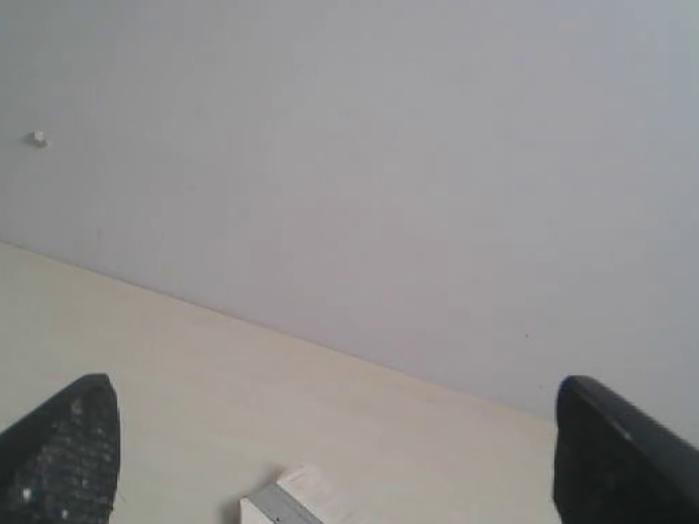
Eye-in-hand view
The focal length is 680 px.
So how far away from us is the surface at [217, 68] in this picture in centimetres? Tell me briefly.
Its depth is about 66.9 centimeters.

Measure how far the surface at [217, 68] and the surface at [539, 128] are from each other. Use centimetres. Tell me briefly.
Best guess: 31.7 centimeters.

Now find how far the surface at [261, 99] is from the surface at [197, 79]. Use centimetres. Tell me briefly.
The distance is about 7.0 centimeters.

